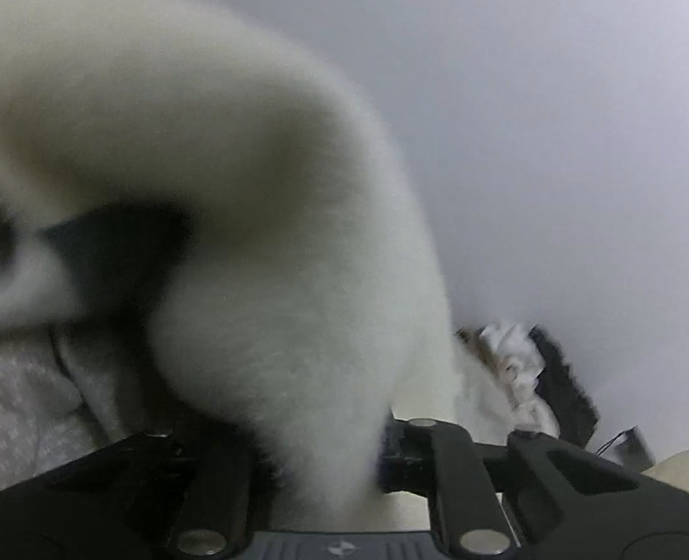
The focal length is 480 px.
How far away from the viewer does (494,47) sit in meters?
1.028

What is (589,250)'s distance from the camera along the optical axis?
1208 mm

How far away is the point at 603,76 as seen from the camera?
102.3cm

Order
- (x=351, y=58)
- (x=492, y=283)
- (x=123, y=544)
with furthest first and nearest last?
(x=492, y=283) → (x=351, y=58) → (x=123, y=544)

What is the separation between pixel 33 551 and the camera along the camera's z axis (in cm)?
5.0

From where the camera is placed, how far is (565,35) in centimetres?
99.4

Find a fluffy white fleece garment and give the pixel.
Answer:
(153,141)

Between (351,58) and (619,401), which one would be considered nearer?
(351,58)

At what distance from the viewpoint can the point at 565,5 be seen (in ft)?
3.154

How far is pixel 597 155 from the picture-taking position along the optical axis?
1.107 meters

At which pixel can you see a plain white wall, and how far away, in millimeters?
[603, 77], 1023 millimeters

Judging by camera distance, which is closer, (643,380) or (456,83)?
(456,83)

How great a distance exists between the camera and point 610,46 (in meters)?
0.989

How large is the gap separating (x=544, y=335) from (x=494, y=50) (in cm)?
78.9

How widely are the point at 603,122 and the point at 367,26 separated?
25.04 inches

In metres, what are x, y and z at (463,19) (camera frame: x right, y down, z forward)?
(0.278, -0.619, 1.008)

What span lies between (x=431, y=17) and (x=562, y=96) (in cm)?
37.6

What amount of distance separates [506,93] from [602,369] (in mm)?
887

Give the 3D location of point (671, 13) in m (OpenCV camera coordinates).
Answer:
(0.865, -0.718, 0.918)
